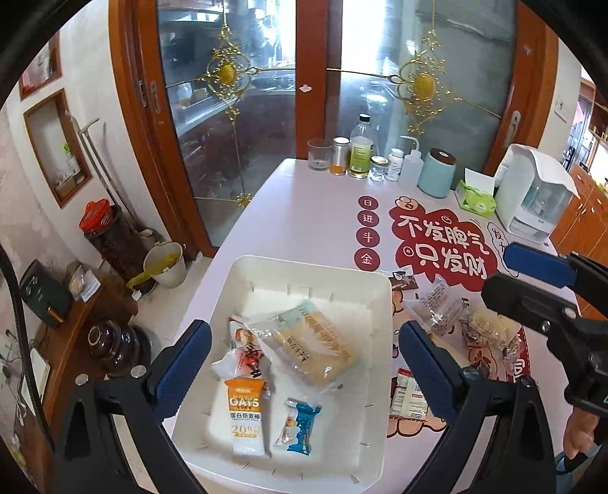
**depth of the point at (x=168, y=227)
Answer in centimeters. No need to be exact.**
Approximately 119cm.

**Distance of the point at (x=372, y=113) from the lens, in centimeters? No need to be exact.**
Roughly 61cm from the viewpoint.

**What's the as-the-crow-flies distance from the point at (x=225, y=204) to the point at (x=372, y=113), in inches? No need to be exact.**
That's roughly 30in.

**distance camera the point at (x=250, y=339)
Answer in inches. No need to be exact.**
That's 12in.

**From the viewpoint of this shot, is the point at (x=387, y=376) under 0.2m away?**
no

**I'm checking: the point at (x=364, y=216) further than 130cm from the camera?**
no

